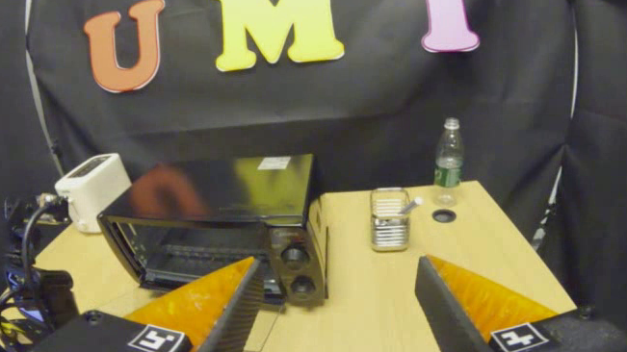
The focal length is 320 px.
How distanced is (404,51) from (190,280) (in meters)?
0.764

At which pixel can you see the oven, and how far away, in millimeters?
(218, 214), 396 millimeters

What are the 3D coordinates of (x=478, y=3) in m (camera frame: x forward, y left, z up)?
(0.628, -0.449, 0.529)

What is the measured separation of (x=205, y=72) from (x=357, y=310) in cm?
76.0

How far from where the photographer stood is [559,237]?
2.828 ft

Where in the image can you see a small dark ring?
(444, 215)

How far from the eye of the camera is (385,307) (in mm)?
439

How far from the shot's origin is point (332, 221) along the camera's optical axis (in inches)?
26.48

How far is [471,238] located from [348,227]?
0.259 metres

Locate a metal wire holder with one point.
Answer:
[391, 219]

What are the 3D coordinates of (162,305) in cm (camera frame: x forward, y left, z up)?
(10.1, 6.0, -5.9)

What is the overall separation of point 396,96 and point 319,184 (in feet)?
1.303

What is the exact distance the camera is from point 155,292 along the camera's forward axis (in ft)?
1.606

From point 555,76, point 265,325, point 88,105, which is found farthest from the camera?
point 88,105

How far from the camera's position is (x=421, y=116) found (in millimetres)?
791

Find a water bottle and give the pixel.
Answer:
(449, 149)

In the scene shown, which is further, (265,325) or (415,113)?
(415,113)

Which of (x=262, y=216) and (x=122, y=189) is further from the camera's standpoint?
(x=122, y=189)

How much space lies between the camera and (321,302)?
18.45 inches

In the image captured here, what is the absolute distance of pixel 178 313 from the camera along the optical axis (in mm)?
98

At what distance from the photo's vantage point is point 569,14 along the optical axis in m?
0.576
